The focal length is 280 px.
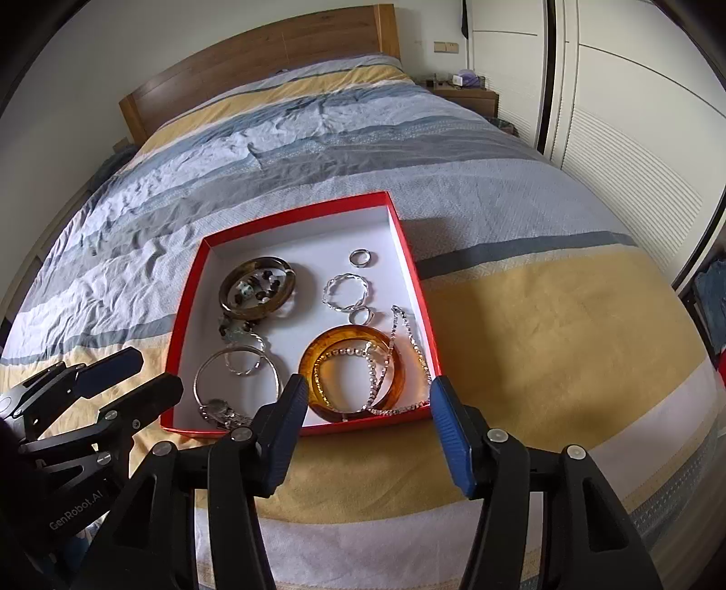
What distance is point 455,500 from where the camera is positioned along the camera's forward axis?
0.134 metres

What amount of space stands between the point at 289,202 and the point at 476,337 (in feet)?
0.913

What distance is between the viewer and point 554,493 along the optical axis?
5.6cm

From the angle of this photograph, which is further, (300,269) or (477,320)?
(300,269)

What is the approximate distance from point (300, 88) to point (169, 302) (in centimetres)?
124.5

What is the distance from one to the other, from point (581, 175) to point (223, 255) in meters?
1.302

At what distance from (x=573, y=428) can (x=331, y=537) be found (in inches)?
6.81

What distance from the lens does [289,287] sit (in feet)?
0.788

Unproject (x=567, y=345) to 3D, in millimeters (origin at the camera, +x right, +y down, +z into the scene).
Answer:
(153, 28, 176)

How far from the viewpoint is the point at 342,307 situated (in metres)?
0.231

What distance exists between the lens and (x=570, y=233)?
24.8cm

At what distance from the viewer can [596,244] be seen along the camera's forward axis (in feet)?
0.773

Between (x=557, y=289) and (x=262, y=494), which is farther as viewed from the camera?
(x=557, y=289)

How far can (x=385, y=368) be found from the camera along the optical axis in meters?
0.190

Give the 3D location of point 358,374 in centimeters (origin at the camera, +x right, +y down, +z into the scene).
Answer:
(-0.8, 4.6, 19.8)

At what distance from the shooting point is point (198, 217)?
368 millimetres

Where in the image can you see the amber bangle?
(352, 372)

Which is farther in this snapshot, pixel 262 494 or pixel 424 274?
pixel 424 274
